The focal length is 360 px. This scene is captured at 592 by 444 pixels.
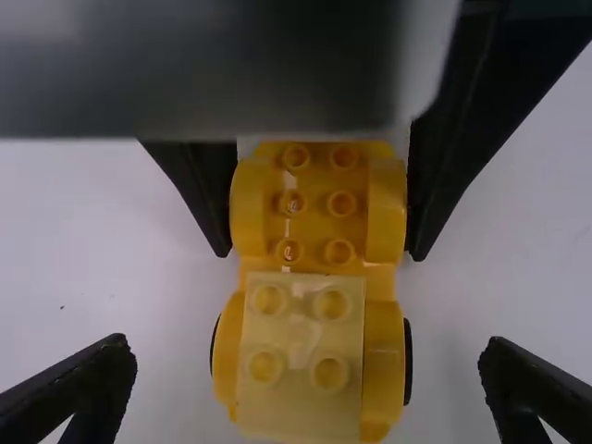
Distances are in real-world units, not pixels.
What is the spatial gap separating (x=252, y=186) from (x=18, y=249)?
0.396 ft

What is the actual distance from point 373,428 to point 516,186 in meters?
0.100

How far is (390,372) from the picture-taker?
0.098 m

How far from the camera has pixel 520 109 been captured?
77mm

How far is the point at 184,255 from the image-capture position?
14.6cm

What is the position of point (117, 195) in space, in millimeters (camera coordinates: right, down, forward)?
(-81, -13, 156)

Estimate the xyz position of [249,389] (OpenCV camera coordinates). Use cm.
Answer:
(-1.5, 4.4, 9.7)

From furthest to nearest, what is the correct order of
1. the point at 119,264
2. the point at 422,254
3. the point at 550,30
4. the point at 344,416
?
the point at 119,264 → the point at 422,254 → the point at 344,416 → the point at 550,30

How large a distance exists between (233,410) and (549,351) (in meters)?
0.107

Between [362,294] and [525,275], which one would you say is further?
[525,275]

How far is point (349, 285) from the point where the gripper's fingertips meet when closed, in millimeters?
22

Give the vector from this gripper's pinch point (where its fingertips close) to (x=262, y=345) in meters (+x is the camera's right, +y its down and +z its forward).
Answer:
(-0.012, -0.002, 0.003)

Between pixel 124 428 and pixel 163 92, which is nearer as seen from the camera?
pixel 163 92

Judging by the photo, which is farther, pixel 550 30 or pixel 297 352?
pixel 297 352

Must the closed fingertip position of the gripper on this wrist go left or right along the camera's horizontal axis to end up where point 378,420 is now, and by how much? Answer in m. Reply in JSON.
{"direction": "right", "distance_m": 0.020}

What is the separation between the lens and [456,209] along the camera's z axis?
0.136 metres

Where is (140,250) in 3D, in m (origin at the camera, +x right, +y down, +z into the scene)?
(-0.068, 0.010, 0.149)

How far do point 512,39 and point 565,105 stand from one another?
96mm

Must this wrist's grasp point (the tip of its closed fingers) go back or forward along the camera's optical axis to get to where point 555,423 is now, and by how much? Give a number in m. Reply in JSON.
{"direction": "back", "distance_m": 0.027}

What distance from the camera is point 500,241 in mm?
131

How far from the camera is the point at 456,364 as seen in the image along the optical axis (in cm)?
12.5

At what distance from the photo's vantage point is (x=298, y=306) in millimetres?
99

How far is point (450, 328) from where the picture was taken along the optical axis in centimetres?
12.8

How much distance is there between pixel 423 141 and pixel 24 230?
0.170 meters

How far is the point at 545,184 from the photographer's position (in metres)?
0.133

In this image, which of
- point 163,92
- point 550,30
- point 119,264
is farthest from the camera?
point 119,264

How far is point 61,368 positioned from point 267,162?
76 millimetres
